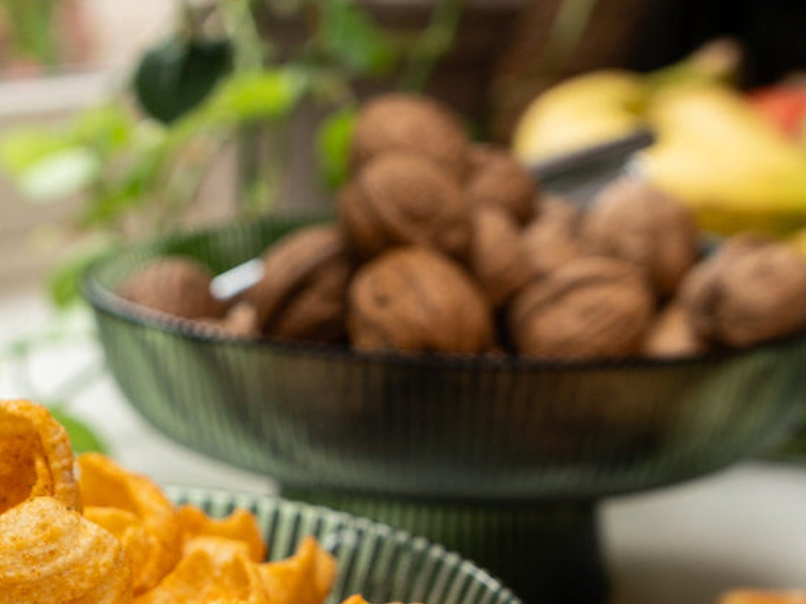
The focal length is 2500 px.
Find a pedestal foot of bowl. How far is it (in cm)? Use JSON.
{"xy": [504, 546], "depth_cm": 62.4}
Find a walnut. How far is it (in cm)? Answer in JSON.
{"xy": [416, 306], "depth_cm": 59.0}
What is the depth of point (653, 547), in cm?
70.1
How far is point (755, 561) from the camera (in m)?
0.690
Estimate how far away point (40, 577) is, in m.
0.405
